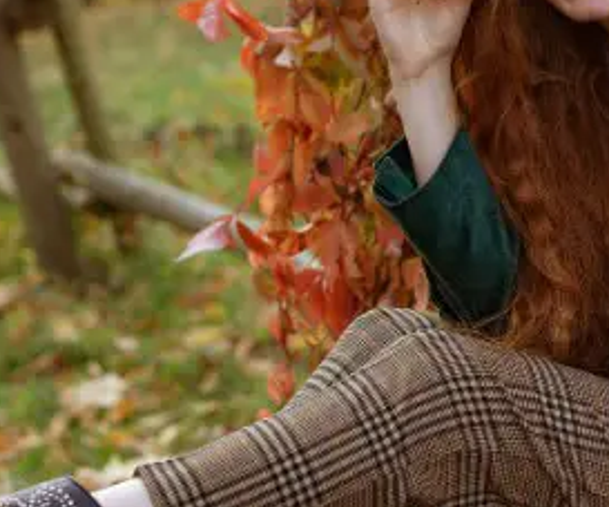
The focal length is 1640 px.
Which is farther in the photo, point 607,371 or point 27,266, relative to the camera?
point 27,266

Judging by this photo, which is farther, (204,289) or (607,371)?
(204,289)

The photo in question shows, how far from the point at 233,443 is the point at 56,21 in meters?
4.55

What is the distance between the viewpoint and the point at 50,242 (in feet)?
20.3

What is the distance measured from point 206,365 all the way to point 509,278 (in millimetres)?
2728

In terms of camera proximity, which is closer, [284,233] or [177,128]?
[284,233]

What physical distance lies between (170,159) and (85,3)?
16685mm

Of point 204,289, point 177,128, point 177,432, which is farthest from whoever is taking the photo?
point 177,128

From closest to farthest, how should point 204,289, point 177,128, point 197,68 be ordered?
1. point 204,289
2. point 177,128
3. point 197,68

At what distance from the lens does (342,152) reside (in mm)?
2586

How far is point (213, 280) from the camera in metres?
5.94

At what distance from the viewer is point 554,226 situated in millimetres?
2276

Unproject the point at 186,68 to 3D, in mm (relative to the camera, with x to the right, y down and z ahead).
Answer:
(-983, -1547, 13858)

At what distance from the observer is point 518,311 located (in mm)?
2276

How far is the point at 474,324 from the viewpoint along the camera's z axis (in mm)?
2308

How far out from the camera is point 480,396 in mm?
2049

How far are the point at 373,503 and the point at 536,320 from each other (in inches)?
14.6

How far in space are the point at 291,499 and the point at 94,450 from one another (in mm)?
2336

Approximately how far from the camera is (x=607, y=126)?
2335 millimetres

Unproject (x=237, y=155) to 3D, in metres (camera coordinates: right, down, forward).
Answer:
(-0.35, -0.51, 8.60)

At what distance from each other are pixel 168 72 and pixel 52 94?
97cm

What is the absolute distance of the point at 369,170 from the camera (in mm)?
2546

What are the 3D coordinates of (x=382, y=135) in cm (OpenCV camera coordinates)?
(12, -18, 252)
